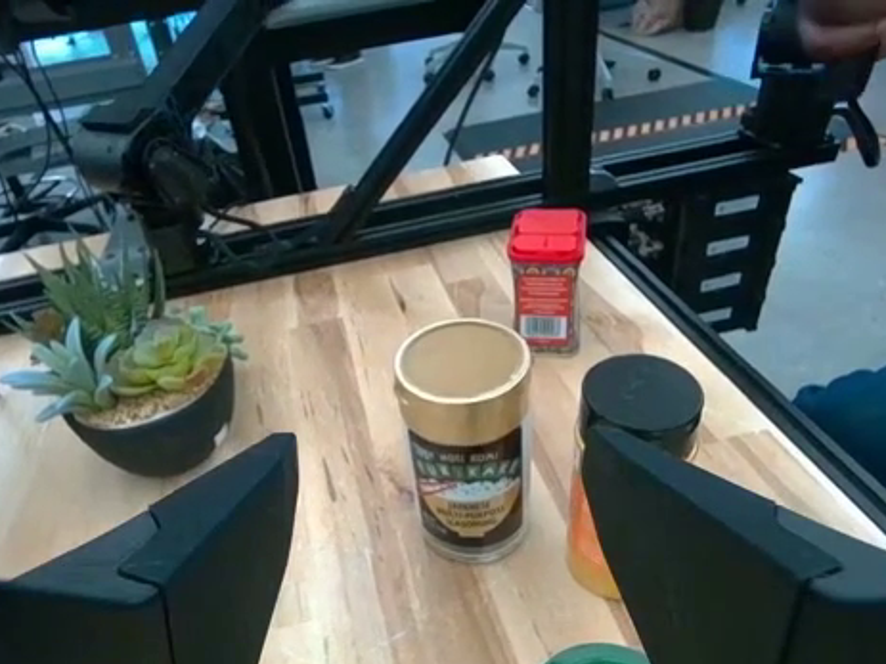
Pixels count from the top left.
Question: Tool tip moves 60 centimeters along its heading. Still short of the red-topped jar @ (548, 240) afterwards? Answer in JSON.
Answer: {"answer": false}

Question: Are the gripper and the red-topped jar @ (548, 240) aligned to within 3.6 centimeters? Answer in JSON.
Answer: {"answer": false}

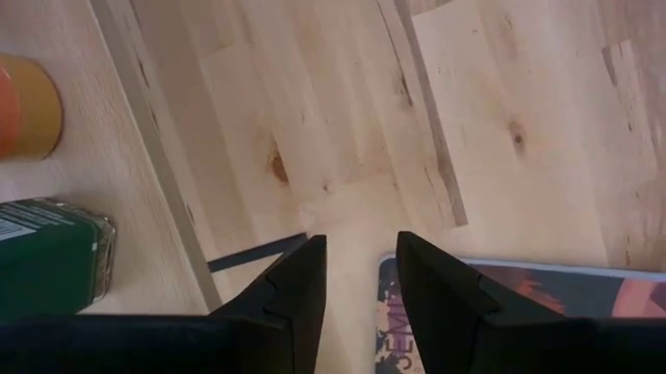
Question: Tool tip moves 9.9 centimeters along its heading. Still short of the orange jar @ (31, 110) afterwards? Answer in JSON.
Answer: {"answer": false}

